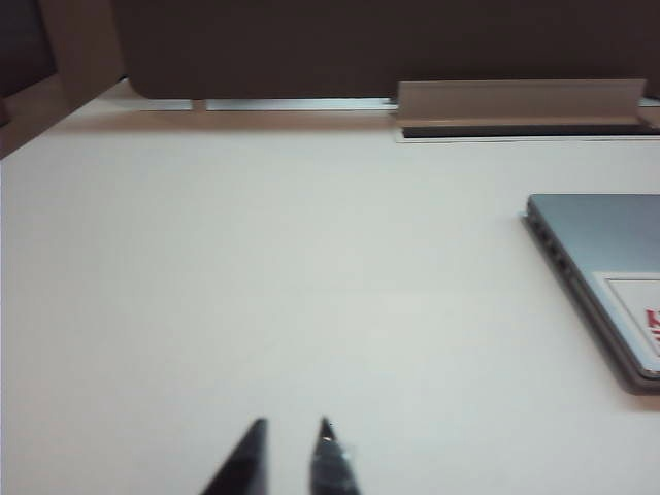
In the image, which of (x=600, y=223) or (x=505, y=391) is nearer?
(x=505, y=391)

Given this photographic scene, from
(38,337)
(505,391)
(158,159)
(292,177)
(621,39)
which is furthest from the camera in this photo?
(621,39)

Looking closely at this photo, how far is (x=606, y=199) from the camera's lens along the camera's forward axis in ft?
1.456

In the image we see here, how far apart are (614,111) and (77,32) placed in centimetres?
187.9

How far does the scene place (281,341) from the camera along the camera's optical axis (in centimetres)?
31.7

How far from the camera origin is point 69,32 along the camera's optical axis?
1.795 metres

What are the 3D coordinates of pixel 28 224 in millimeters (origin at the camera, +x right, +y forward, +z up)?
(-301, 457, 24)

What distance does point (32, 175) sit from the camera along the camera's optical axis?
1.817ft

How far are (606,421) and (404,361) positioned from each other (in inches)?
4.59

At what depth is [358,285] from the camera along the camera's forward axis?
0.369 meters

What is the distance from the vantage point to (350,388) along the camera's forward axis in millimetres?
284

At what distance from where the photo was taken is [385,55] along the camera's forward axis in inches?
27.75

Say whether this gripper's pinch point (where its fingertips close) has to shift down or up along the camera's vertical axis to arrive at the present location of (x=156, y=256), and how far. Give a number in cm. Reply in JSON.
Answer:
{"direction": "up", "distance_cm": 3.1}

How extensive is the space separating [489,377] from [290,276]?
0.170m

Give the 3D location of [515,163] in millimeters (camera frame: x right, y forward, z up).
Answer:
(216, 575, 104)

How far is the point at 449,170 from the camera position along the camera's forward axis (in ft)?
1.829

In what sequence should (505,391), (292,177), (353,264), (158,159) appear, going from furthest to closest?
(158,159)
(292,177)
(353,264)
(505,391)

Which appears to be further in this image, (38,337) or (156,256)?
(156,256)

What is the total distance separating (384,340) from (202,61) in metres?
0.580

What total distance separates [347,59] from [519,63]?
0.260 meters

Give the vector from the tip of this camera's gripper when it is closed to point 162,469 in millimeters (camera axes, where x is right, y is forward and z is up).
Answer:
(-81, 146, -75)

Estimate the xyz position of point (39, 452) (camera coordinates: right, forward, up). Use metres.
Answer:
(-0.159, 0.249, -0.108)

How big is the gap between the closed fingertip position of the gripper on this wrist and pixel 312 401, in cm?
18.8

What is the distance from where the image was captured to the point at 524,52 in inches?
27.61

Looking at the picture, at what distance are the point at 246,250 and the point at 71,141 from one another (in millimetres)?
401

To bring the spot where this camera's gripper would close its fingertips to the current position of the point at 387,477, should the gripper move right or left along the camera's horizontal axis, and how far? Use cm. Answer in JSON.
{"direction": "right", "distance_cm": 3.4}

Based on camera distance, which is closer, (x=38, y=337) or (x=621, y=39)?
(x=38, y=337)
